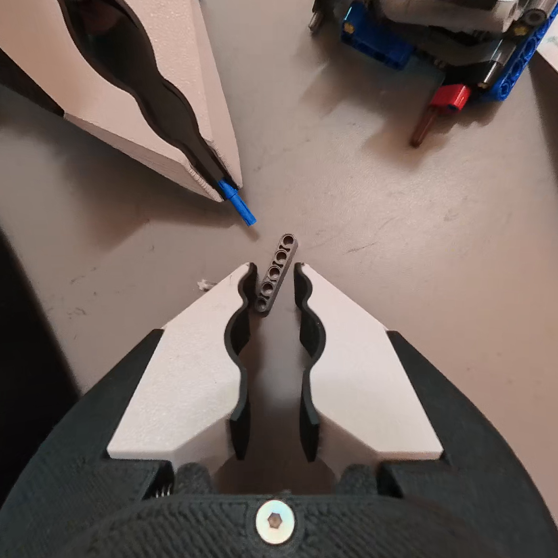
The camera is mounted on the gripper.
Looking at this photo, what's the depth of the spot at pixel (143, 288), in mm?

174

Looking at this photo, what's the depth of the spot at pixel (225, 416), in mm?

68

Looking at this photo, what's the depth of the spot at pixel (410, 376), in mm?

79

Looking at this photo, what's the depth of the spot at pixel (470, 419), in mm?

68

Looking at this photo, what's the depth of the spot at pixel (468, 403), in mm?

72

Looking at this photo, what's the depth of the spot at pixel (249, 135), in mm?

170

